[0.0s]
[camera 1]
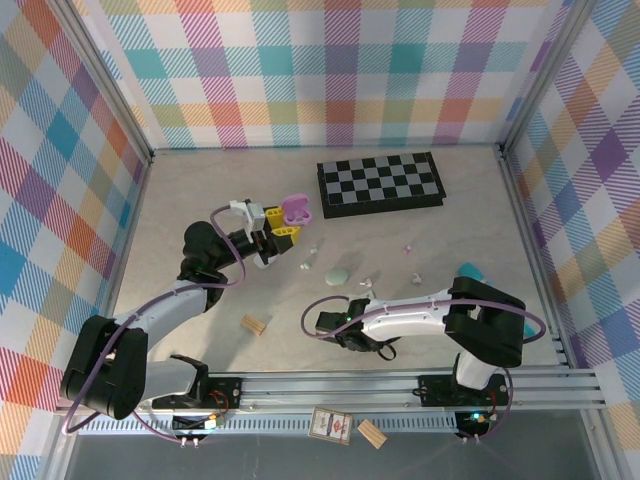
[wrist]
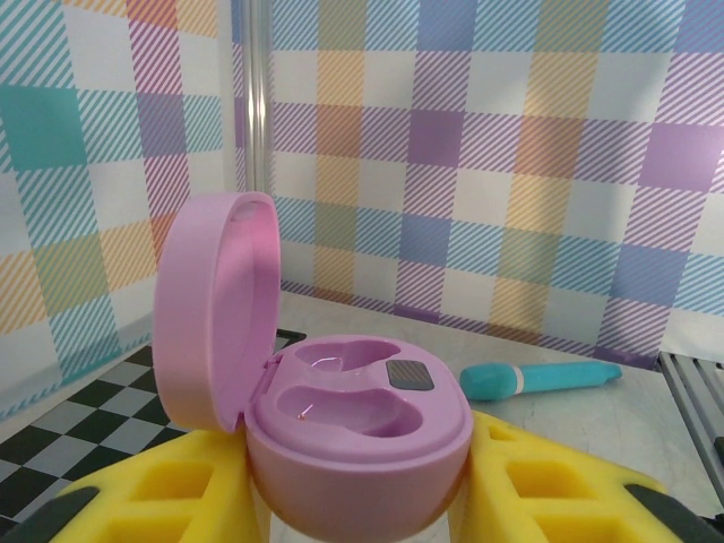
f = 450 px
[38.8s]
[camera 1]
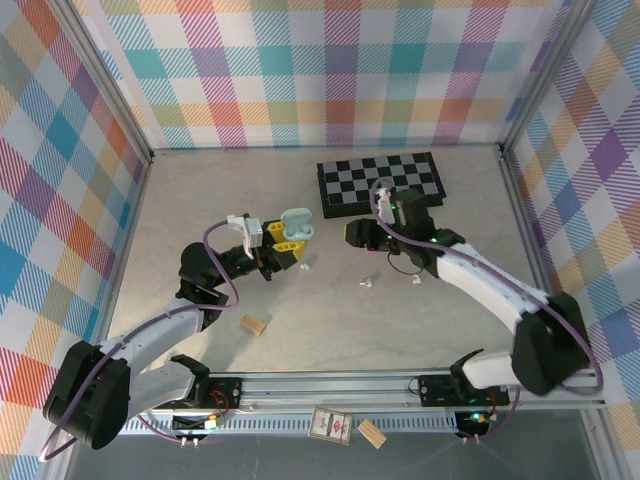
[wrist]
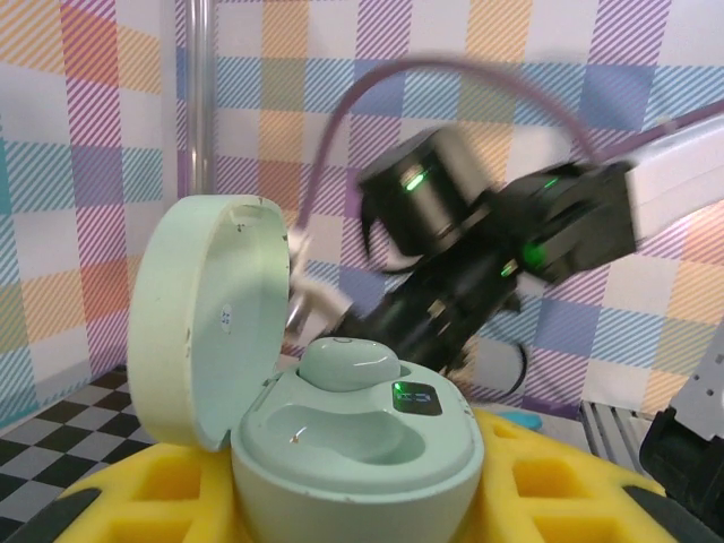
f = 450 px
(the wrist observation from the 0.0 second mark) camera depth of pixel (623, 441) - 49.5cm
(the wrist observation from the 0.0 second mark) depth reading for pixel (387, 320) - 75.5cm
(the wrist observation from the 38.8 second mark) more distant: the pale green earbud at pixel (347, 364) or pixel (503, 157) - pixel (503, 157)
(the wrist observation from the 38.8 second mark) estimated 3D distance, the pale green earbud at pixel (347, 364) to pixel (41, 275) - 67.1cm
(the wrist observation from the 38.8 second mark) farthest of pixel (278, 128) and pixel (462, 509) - pixel (278, 128)
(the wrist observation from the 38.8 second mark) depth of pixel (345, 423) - 7.2cm
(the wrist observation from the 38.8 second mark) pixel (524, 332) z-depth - 73.9cm
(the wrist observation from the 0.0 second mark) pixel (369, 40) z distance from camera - 73.0cm
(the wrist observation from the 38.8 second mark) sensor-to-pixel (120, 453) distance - 45.6cm
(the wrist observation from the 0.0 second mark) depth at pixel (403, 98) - 73.8cm
